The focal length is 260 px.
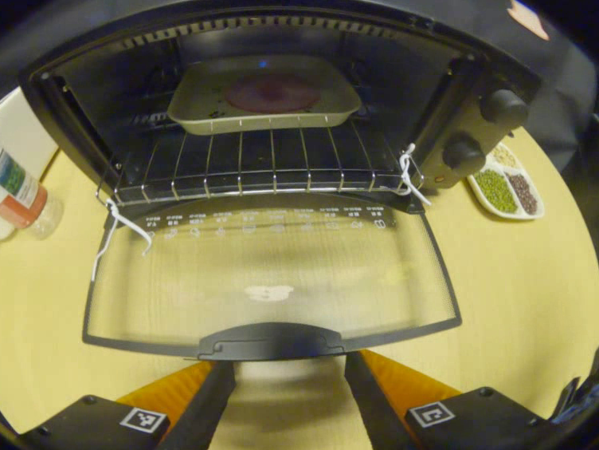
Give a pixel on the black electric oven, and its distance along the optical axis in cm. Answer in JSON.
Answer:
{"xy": [457, 82], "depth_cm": 11.2}

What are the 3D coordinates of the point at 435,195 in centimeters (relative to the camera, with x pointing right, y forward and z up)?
(14.4, 24.3, 3.7)

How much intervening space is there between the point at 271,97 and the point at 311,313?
21.0cm

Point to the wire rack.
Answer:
[259, 170]

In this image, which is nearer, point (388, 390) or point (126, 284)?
point (388, 390)

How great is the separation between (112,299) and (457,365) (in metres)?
0.302

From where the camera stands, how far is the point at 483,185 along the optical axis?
247 millimetres

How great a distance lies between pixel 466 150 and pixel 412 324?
0.517ft

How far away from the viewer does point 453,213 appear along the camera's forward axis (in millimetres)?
234

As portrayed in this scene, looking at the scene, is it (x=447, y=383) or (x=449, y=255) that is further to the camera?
(x=449, y=255)

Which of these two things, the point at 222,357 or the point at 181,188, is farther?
the point at 181,188

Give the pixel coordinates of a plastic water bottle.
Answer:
(0,182)

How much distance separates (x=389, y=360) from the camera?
0.121 metres

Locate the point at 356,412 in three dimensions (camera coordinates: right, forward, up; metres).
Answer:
(0.046, 0.137, -0.156)

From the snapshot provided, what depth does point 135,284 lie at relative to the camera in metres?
0.171

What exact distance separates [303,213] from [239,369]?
0.149 meters

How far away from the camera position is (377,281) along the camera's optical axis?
19.0 cm

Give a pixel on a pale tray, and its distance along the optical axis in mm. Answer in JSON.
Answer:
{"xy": [207, 103], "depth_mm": 200}

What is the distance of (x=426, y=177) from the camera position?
202 millimetres

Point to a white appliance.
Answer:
[11,138]

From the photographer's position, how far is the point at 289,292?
181 millimetres

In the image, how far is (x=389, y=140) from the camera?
19.3cm
